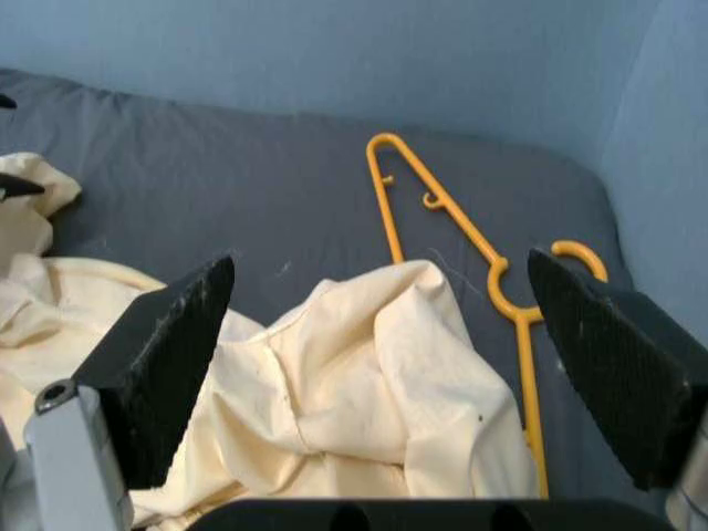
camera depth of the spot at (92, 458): 59 mm
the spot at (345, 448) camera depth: 212 mm
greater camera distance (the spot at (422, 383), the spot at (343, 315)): the spot at (343, 315)
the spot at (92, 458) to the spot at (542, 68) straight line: 552 mm
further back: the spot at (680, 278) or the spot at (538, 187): the spot at (538, 187)
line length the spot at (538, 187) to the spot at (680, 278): 179 mm
